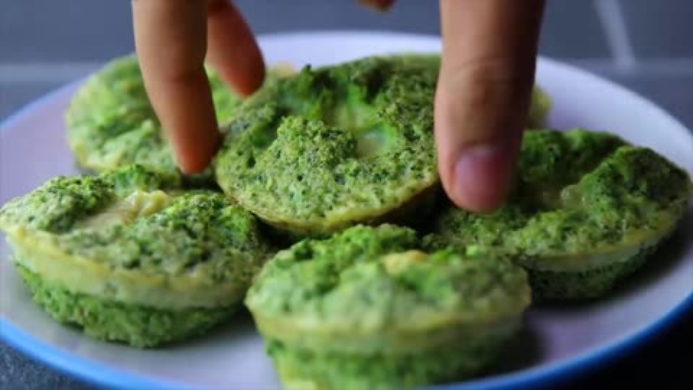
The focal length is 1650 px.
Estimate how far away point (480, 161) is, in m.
0.40
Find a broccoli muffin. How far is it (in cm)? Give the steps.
Position in the image: (132, 122)
Edges: (65, 122), (282, 72)
Size in the image = √((282 - 65)² + (122 - 72)²) = 223 px
Actual size ≈ 6.9 cm
Distance from the camera = focal length × actual size / size in the image = 1650 × 6.9 / 223 = 51.1 cm
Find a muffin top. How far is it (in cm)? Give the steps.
Position in the image: (381, 293)
Edges: (249, 293), (529, 291)
Size in the image = √((529 - 249)² + (293 - 291)²) = 280 px
Actual size ≈ 6.6 cm
Distance from the camera = focal length × actual size / size in the image = 1650 × 6.6 / 280 = 38.9 cm
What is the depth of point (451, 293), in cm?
38.2
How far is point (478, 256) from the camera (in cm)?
40.0
